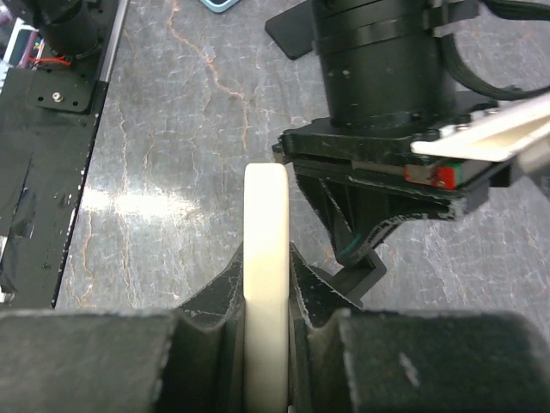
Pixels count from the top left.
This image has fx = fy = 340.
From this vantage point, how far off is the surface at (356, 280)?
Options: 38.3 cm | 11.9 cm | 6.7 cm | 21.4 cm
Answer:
21.4 cm
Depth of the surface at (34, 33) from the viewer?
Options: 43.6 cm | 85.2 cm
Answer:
43.6 cm
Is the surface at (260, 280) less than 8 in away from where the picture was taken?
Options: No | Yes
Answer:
Yes
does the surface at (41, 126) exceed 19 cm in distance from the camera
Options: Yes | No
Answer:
Yes
